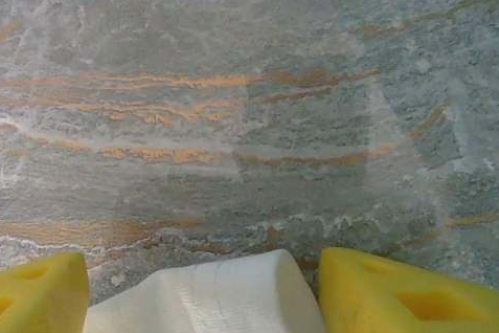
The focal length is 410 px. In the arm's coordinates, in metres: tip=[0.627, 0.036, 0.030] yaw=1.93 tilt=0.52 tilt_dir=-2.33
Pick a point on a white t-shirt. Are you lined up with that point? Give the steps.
White t-shirt: pixel (207, 313)
Where the gripper would land: (202, 269)
Offset right in the picture: about 0.003 m
Offset up in the picture: about -0.006 m
Picture right, in the arm's axes = (cos(yaw), sin(yaw)) = (cos(1.93), sin(1.93)) = (-0.352, 0.936)
Picture up, in the arm's axes = (-sin(yaw), cos(yaw)) = (-0.936, -0.352)
Move = offset right * picture right + offset up * picture up = 0.003 * (-0.352, 0.936) + (-0.006) * (-0.936, -0.352) = (0.005, 0.005) m
Target = tip + move = (0.627, 0.036) + (0.005, 0.005) = (0.632, 0.041) m
Length of the move = sqrt(0.005^2 + 0.005^2) = 0.007 m
Lined up (within 0.02 m)? 0.007 < 0.02, so yes
